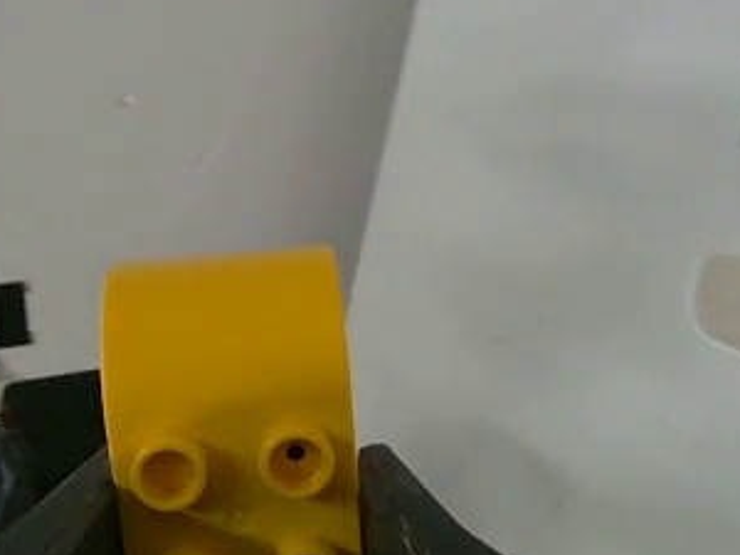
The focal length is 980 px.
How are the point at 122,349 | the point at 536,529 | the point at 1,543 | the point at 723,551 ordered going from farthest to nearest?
the point at 536,529 → the point at 723,551 → the point at 122,349 → the point at 1,543

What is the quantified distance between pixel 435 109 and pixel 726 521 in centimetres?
32.1

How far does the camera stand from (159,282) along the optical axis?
0.129m

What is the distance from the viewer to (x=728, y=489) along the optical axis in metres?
0.324

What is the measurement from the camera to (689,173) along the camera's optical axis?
1.208ft

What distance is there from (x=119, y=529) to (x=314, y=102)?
0.600 m

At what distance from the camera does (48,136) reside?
0.634m

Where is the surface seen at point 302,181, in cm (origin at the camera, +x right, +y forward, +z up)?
(-5.0, 70.8, 6.9)

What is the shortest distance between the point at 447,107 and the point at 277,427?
0.461 metres

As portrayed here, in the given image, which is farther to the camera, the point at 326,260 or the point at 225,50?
the point at 225,50

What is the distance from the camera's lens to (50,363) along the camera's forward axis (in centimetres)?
66.2

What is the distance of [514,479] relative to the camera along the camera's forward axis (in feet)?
1.446

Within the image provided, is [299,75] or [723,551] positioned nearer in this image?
[723,551]

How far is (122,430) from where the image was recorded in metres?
0.120

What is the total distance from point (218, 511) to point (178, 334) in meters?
0.023

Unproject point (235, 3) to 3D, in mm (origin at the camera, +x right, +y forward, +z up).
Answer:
(-92, 664, 184)

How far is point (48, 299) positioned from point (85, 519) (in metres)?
0.583

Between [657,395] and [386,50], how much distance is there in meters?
0.409

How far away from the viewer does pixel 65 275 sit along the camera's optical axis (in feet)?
2.163

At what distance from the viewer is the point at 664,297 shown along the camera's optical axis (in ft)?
1.211

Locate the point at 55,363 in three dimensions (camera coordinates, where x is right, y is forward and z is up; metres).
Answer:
(-0.220, 0.663, -0.060)

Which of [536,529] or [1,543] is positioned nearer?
[1,543]

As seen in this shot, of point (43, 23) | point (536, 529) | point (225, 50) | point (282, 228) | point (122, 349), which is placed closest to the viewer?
point (122, 349)
